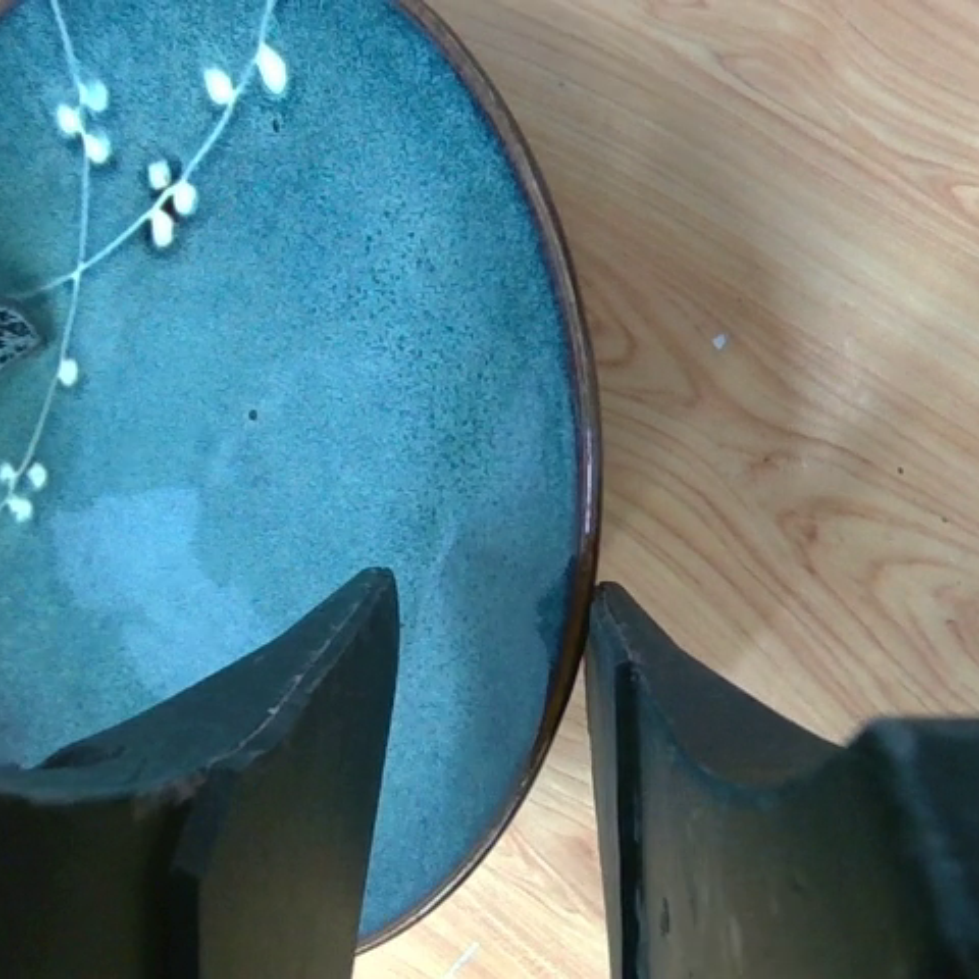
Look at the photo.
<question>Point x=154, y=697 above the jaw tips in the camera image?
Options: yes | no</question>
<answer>no</answer>
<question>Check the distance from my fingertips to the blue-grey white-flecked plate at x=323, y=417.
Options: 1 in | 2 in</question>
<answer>2 in</answer>
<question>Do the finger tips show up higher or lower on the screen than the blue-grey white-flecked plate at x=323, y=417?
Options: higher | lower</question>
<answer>lower</answer>
